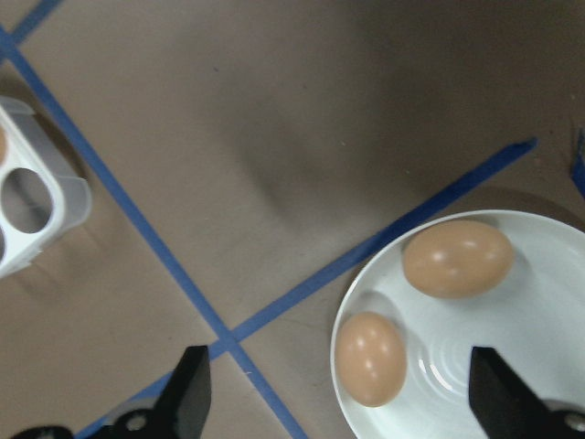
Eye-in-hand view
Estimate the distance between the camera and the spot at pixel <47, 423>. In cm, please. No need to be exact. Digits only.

35

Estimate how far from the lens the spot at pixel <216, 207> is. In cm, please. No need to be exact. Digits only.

30

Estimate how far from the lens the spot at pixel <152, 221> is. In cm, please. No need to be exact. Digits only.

31

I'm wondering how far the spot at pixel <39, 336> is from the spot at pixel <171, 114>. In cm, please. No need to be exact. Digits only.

21

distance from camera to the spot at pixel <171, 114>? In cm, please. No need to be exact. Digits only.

30

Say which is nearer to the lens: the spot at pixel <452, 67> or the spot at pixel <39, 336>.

spot at pixel <452, 67>

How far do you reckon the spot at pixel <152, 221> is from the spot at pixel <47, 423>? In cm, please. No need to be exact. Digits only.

20

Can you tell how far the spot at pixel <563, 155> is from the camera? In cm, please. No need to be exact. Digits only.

27

